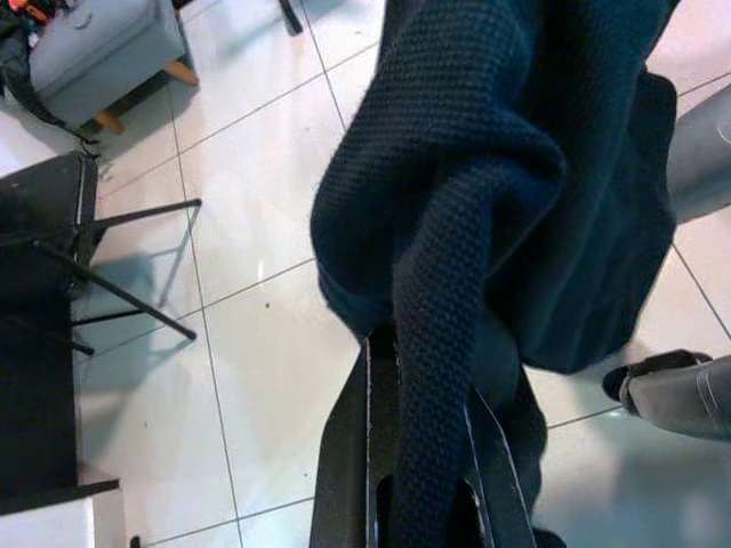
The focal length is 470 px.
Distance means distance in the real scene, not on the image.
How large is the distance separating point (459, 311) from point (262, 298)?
1111 mm

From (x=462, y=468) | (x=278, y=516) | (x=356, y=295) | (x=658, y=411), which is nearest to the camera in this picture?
(x=462, y=468)

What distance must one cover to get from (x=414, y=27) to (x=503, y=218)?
3.0 centimetres

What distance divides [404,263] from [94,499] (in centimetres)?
126.0

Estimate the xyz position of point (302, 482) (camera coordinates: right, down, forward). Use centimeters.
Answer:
(-13.5, 44.8, 97.8)

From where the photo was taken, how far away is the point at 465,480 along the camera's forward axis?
6.2 centimetres

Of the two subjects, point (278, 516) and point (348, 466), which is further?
point (278, 516)

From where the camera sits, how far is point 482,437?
0.07 metres

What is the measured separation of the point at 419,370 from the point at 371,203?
0.084ft

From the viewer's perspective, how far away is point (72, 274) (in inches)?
36.12

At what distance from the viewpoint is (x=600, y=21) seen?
2.74 inches

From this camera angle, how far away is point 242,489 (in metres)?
1.01

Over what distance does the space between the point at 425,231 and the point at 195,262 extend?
4.140 ft

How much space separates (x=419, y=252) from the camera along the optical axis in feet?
0.20

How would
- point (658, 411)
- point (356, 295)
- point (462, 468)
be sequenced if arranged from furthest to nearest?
point (658, 411) → point (356, 295) → point (462, 468)

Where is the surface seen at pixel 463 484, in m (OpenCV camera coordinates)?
(0.013, 0.029, 0.061)

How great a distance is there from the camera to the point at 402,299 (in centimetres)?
6.4

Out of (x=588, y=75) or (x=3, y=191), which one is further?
(x=3, y=191)

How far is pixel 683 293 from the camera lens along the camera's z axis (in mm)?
835

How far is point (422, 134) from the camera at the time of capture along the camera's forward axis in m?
0.06

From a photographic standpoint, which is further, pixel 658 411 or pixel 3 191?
pixel 3 191

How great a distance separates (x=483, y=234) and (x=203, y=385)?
1.16 meters

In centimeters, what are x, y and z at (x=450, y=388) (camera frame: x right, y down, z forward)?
(1.1, 1.5, 6.1)
